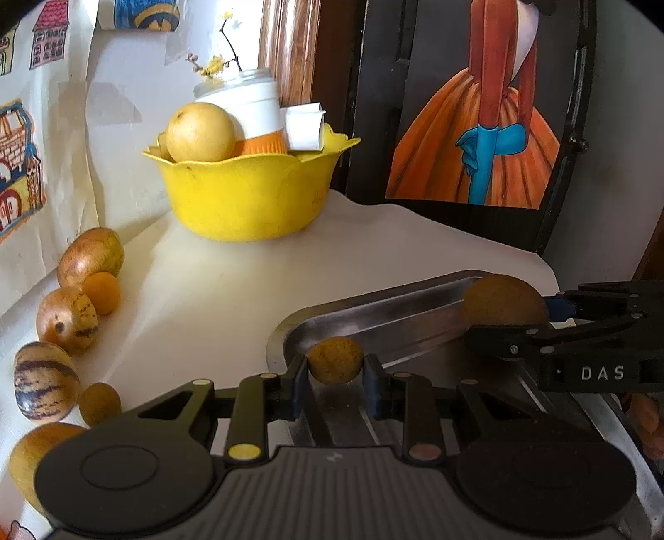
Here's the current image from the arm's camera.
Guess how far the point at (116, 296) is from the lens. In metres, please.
Around 0.199 m.
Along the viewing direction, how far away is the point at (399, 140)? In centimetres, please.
Around 58.5 cm.
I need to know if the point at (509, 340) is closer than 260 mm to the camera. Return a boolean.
True
